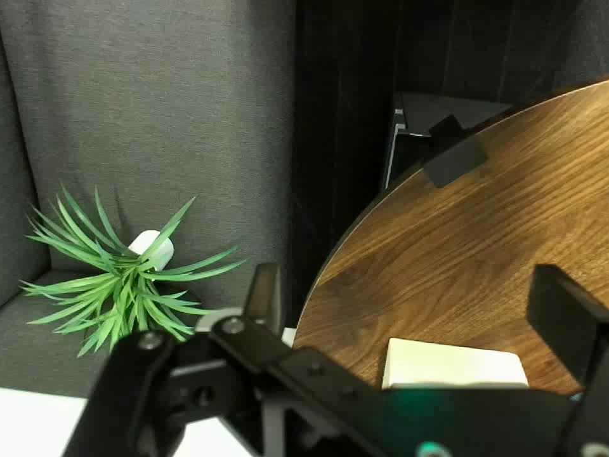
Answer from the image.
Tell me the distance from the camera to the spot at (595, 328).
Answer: Approximately 12.2 cm.
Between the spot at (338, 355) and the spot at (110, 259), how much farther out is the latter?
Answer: Approximately 56.2 cm.
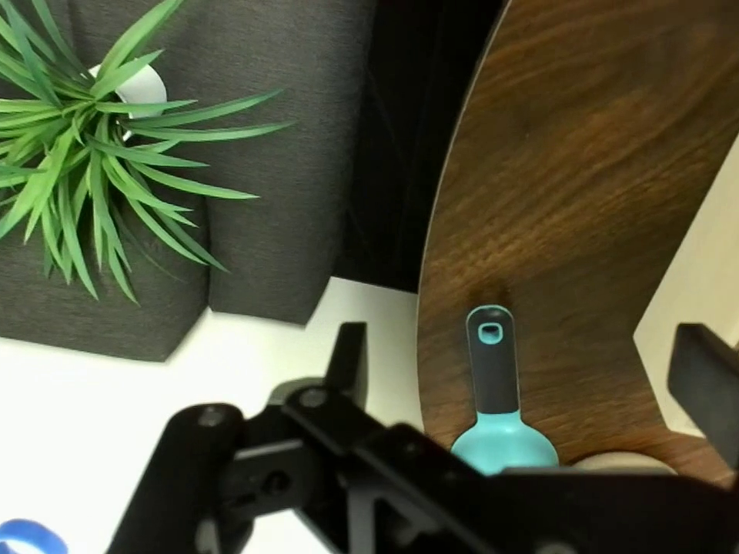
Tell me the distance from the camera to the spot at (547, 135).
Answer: Approximately 22.5 cm.
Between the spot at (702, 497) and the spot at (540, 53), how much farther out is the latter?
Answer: Approximately 12.5 cm.
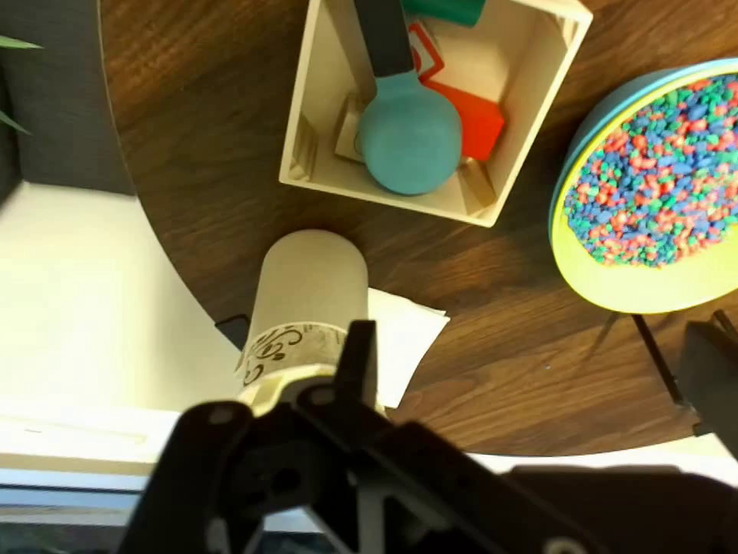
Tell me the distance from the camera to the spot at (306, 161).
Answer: Approximately 33.6 cm.
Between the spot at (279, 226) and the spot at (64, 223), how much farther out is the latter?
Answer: Approximately 71.0 cm.
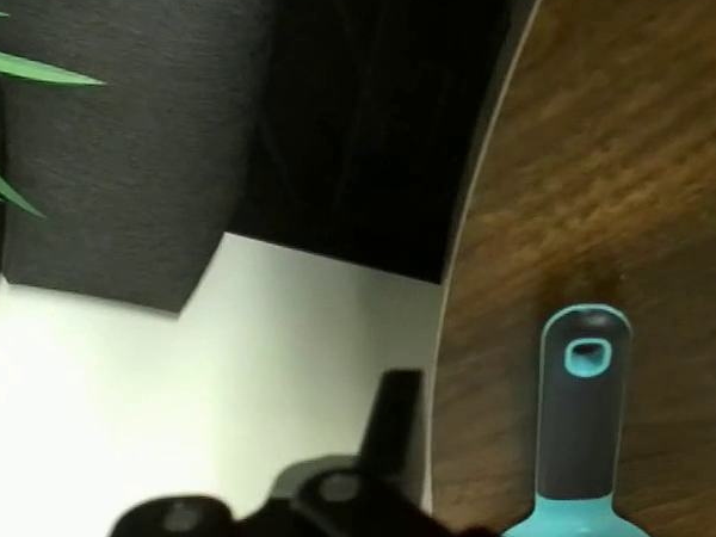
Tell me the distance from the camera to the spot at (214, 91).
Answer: Approximately 92.4 cm.
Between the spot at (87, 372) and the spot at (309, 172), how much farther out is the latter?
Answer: Approximately 31.0 cm.
